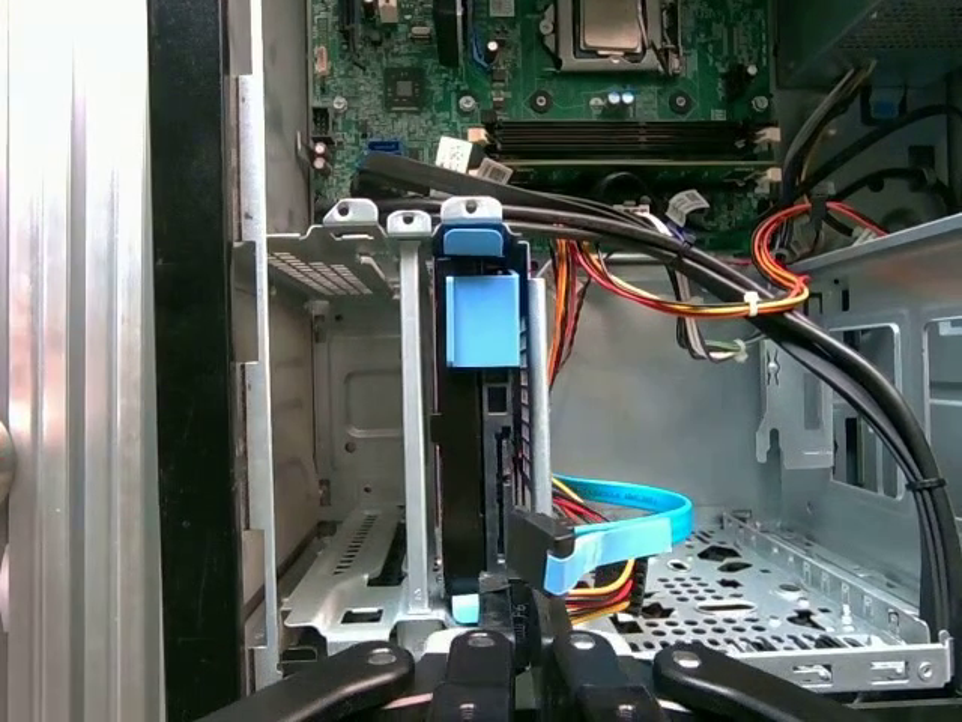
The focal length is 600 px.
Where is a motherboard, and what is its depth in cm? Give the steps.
Position in the image: (612, 101)
Opposite edges: (311, 125), (770, 125)
Span in the image = 770 - 311 = 459 px
Physical span ≈ 23.3 cm
Distance from the camera = focal length × physical span / span in the image = 600 × 23.3 / 459 = 30.5 cm
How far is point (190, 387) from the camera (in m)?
0.15
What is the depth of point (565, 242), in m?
0.26
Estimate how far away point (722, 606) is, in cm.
22.0
